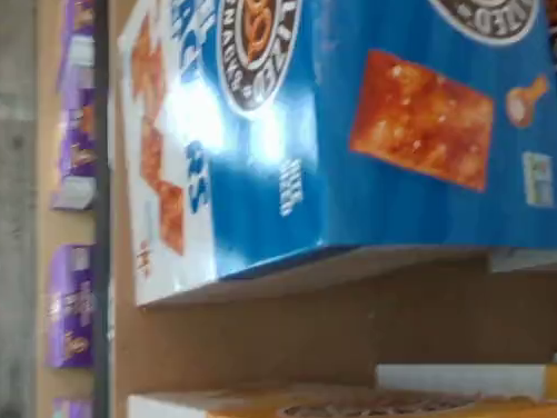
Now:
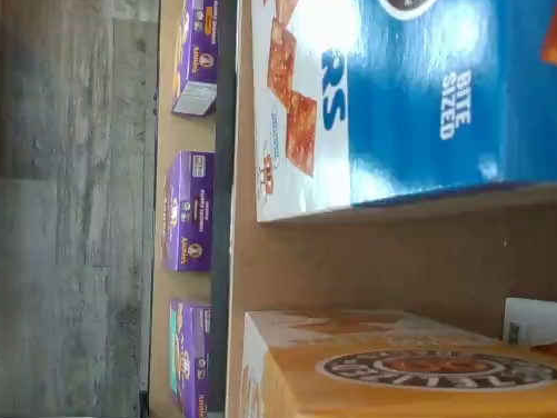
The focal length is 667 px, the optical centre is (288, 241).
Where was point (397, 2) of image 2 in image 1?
[242, 104]
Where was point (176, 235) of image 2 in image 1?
[59, 330]
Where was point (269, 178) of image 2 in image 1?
[146, 262]
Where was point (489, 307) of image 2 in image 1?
[363, 374]
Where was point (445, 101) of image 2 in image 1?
[283, 184]
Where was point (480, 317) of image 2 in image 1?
[356, 382]
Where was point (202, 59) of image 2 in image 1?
[80, 155]
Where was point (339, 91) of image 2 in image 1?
[202, 179]
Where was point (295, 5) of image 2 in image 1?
[161, 104]
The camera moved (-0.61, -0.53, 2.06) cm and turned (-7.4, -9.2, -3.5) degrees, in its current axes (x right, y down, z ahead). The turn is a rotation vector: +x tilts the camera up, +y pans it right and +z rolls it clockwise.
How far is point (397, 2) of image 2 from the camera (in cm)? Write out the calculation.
Same point in image 1: (242, 104)
Lens distortion: small
With the camera's turn undone = (242, 104) rotated by (7.4, 9.2, 3.5) degrees = (361, 11)
Parallax in x = 361 - 397 = -36 px
Pixels from centre = 361 - 288 = 73 px
Depth = (focal length * move right - pixels from centre * move ahead) / parallax = (667 * (-0.61) - 73 * 2.06) / (-36) = (-406.87 - 150.38) / (-36) = -557.25 / (-36) = 15.5 cm
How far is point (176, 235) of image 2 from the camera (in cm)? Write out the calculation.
Same point in image 1: (59, 330)
Lens distortion: small
With the camera's turn undone = (59, 330) rotated by (7.4, 9.2, 3.5) degrees = (173, 231)
Parallax in y = 231 - 235 = -4 px, too small to triangulate
Estimated depth ~ 78.3 cm
